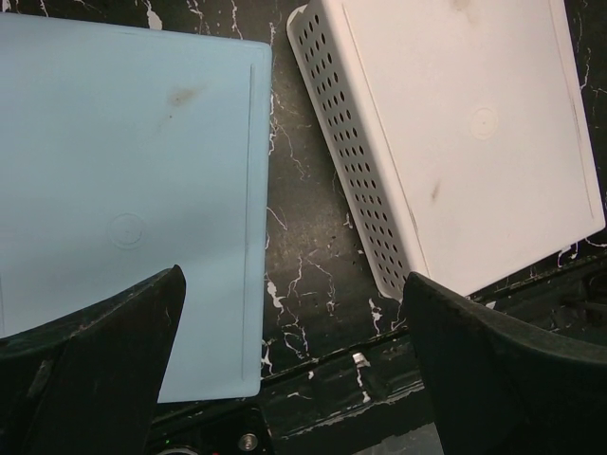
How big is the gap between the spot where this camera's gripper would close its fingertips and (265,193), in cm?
13.0

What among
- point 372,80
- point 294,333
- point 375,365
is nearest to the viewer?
point 372,80

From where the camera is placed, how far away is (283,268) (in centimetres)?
36.7

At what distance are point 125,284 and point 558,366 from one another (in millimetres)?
256

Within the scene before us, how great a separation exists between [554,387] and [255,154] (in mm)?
228

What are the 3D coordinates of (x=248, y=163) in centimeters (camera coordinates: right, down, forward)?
(-3.4, -4.7, 26.2)

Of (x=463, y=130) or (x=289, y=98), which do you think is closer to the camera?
(x=463, y=130)

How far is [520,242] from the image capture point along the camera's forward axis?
0.315 metres

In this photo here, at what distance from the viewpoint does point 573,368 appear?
58 mm

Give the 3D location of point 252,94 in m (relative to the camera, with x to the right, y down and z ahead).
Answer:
(-0.030, -0.093, 0.255)

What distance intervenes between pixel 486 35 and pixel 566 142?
115mm

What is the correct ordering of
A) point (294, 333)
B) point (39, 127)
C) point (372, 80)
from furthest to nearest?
point (294, 333), point (372, 80), point (39, 127)

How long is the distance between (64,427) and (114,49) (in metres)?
0.233

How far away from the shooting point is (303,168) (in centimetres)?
35.5

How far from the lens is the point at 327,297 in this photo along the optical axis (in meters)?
0.381

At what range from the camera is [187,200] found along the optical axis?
0.257 metres

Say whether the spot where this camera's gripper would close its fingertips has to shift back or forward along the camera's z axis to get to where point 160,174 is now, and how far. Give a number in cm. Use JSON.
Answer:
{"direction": "forward", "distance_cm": 10.1}

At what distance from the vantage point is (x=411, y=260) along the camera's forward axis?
296mm

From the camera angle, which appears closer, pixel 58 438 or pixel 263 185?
pixel 58 438

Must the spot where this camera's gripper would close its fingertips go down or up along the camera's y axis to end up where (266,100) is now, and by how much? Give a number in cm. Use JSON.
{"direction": "up", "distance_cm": 11.0}

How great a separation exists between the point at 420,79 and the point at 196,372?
276 mm

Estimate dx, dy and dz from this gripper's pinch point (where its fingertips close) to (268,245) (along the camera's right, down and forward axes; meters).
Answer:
(-0.025, -0.004, 0.211)

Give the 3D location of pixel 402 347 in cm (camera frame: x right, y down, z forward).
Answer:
(11.7, 13.0, 41.1)

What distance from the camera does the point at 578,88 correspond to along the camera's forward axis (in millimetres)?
304

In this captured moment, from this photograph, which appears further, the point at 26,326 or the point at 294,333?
the point at 294,333

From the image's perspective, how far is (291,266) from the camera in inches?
14.50

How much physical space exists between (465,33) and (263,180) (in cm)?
18.9
